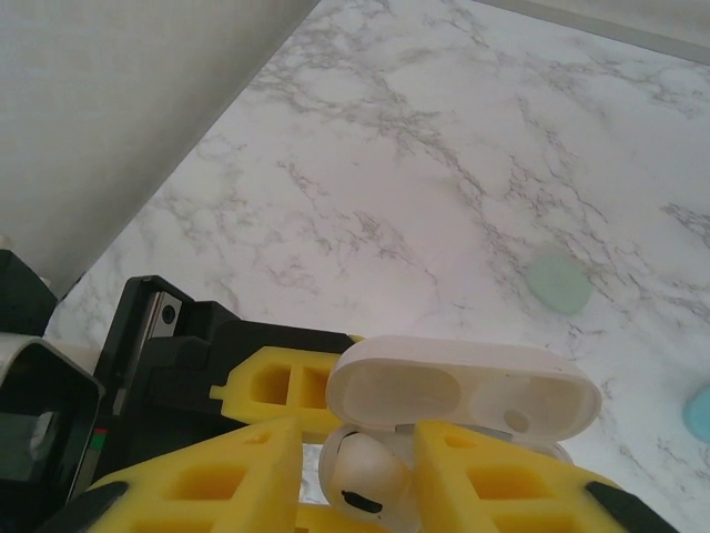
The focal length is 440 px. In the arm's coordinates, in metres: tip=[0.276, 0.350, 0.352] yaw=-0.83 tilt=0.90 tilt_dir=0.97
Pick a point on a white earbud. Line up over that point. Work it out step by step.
White earbud: pixel (361, 480)
Where the gripper would land: (364, 437)
Error right in the image ~ 0.000 m
Error up in the image ~ -0.008 m
Image right, in the arm's axes = (cos(yaw), sin(yaw)) = (cos(-0.83), sin(-0.83)) = (0.675, -0.738)
Image up, in the arm's axes = (-sin(yaw), cos(yaw)) = (0.738, 0.675)
Move = error right * image right + error up * image up = 0.000 * (0.675, -0.738) + (-0.008) * (0.738, 0.675) = (-0.006, -0.005) m
New position = tip + move = (0.276, 0.350) + (-0.006, -0.005) = (0.270, 0.345) m
Distance to move = sqrt((-0.006)**2 + (-0.005)**2) = 0.008 m
Lined up to begin with (within 0.02 m)? 0.008 < 0.02, so yes
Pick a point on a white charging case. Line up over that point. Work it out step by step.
White charging case: pixel (466, 391)
Where the gripper would land: (364, 437)
Error right in the image ~ 0.024 m
Error up in the image ~ 0.010 m
Image right, in the arm's axes = (cos(yaw), sin(yaw)) = (cos(-0.83), sin(-0.83)) = (0.675, -0.738)
Image up, in the arm's axes = (-sin(yaw), cos(yaw)) = (0.738, 0.675)
Move = error right * image right + error up * image up = 0.024 * (0.675, -0.738) + 0.010 * (0.738, 0.675) = (0.024, -0.011) m
New position = tip + move = (0.276, 0.350) + (0.024, -0.011) = (0.300, 0.339) m
Distance to move = sqrt(0.024**2 + (-0.011)**2) = 0.026 m
Lined up to begin with (within 0.02 m)? 0.026 >= 0.02, so no
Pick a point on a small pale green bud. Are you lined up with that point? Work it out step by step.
Small pale green bud: pixel (558, 283)
Where the gripper would land: (364, 437)
Error right in the image ~ 0.104 m
Error up in the image ~ 0.153 m
Image right, in the arm's axes = (cos(yaw), sin(yaw)) = (cos(-0.83), sin(-0.83)) = (0.675, -0.738)
Image up, in the arm's axes = (-sin(yaw), cos(yaw)) = (0.738, 0.675)
Move = error right * image right + error up * image up = 0.104 * (0.675, -0.738) + 0.153 * (0.738, 0.675) = (0.183, 0.027) m
New position = tip + move = (0.276, 0.350) + (0.183, 0.027) = (0.459, 0.377) m
Distance to move = sqrt(0.183**2 + 0.027**2) = 0.185 m
Lined up (within 0.02 m)? 0.185 >= 0.02, so no
